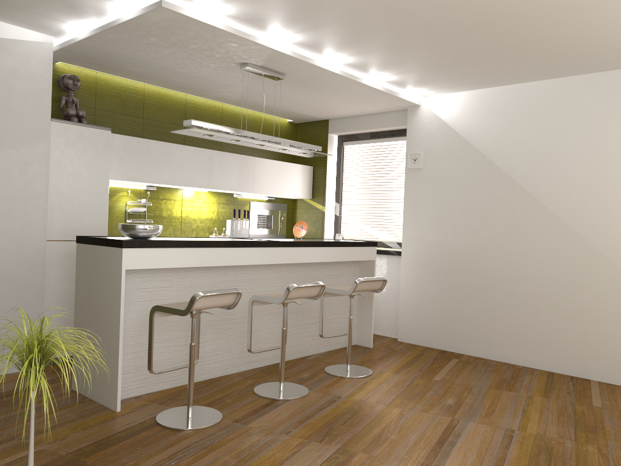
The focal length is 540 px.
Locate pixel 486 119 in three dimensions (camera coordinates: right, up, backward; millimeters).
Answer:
(1794, 1162, -5497)

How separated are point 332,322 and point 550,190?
2479mm

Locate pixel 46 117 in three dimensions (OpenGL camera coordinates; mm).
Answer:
(-2176, 952, -4431)

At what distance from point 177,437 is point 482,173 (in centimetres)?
390

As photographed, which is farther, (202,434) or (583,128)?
(583,128)

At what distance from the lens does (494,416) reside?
3749 mm

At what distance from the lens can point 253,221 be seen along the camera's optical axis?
6828mm

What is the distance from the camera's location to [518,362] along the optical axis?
5.24 m

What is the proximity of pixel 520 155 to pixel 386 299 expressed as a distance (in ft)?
7.32

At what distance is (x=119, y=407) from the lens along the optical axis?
356cm

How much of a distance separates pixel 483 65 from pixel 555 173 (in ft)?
4.03

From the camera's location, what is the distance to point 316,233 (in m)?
7.12

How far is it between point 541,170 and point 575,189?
1.20ft

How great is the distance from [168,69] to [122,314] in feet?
8.19

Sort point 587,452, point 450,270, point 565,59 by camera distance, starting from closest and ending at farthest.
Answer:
point 587,452
point 565,59
point 450,270

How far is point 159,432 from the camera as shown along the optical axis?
323 cm

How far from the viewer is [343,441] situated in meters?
3.21

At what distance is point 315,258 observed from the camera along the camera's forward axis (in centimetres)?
499

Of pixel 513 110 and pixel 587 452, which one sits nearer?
pixel 587 452

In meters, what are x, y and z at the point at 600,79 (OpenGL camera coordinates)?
(2.59, 1.37, -4.80)

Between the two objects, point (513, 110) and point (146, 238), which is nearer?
point (146, 238)

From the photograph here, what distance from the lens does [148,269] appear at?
3.91 m

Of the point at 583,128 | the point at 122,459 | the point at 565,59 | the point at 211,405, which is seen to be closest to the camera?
the point at 122,459
